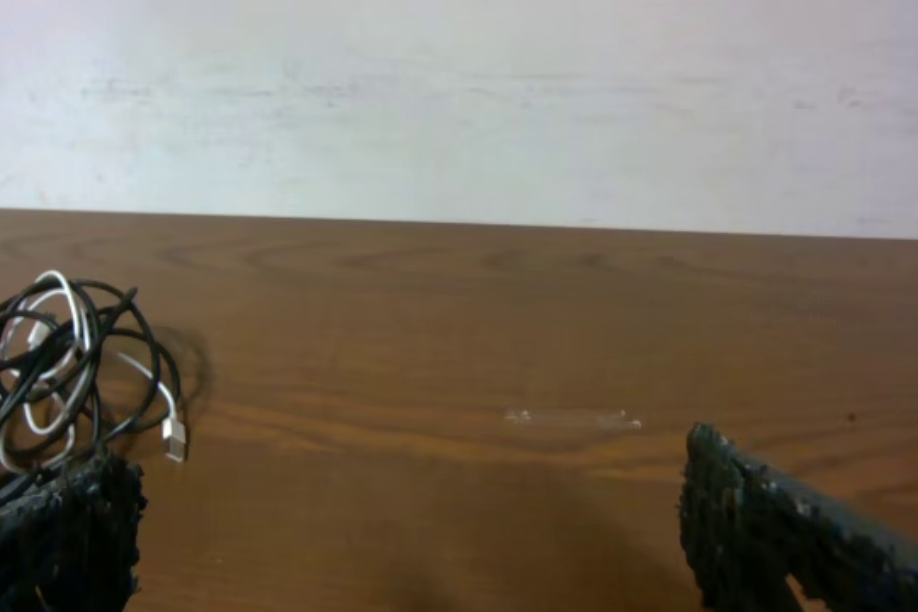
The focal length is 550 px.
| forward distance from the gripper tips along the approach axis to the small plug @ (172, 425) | 198 mm. |
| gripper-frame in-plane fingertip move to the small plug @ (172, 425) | Left 136 mm, down 133 mm. |
